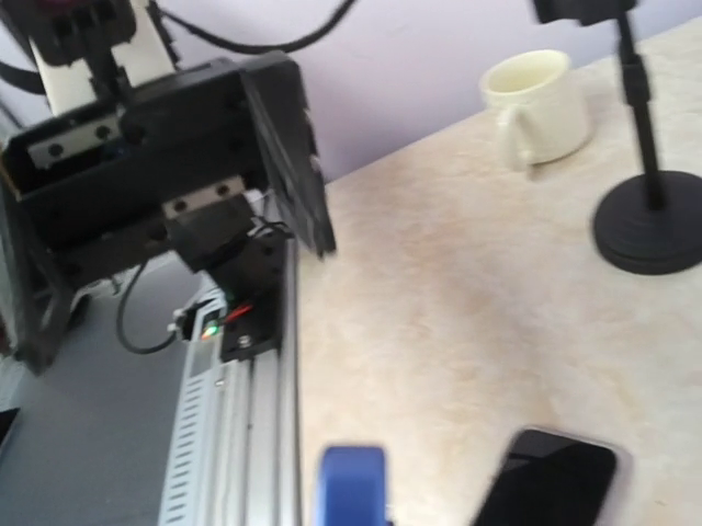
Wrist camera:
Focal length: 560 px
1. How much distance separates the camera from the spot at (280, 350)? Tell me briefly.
Estimated at 526 mm.
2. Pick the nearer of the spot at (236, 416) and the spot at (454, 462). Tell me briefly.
Closer: the spot at (454, 462)
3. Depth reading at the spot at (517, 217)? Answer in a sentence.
I'd estimate 512 mm.
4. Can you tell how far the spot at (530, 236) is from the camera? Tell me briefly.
About 484 mm from the camera.
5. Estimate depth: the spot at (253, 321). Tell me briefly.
About 562 mm.
